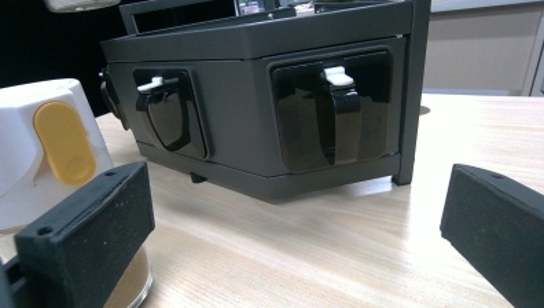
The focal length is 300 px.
What distance separates the spot at pixel x=474, y=156 from the camera?
A: 556 millimeters
B: 307 millimeters
B
Can you tell how far the white-lidded jar @ x=32, y=145 is from the camera?
A: 109 millimeters
B: 380 millimeters
C: 203 millimeters
A
Is the spot at pixel x=486, y=266 at a shallower depth than the rack @ x=264, y=95?
A: No
B: Yes
B
Can you tell me which is farther away, the spot at pixel x=470, y=175 or the spot at pixel x=162, y=252?
A: the spot at pixel x=162, y=252
B: the spot at pixel x=470, y=175
A
is the spot at pixel x=294, y=260 behind the spot at pixel x=497, y=74 depth-wise
A: Yes
B: No
B
Give me the range from the camera to the spot at pixel x=235, y=252.
A: 213 millimeters
B: 104 millimeters
C: 51 millimeters
D: 437 millimeters
A
Not the pixel distance, the real one: how far is the white-lidded jar @ x=32, y=145 from the rack @ x=264, y=95?
A: 75 millimeters
B: 245 millimeters
C: 41 millimeters
D: 135 millimeters
D
How far is it from the spot at pixel x=486, y=266 over to the spot at pixel x=162, y=252?
A: 733 millimeters
B: 388 millimeters
C: 205 millimeters
D: 1384 millimeters
C
